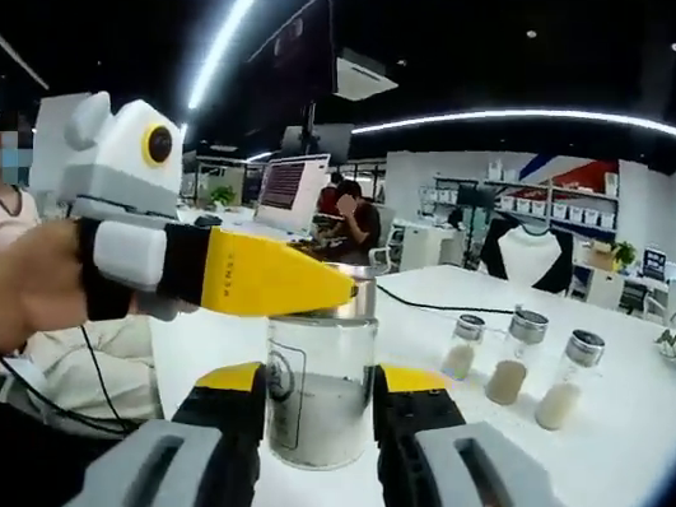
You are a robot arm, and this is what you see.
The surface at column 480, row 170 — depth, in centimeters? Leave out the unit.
475.0
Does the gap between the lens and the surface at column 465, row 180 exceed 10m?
no
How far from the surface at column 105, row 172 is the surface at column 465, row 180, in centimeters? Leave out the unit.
584.0
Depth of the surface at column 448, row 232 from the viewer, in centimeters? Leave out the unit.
360.7
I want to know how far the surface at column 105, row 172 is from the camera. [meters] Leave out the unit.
0.088
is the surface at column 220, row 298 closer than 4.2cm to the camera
no
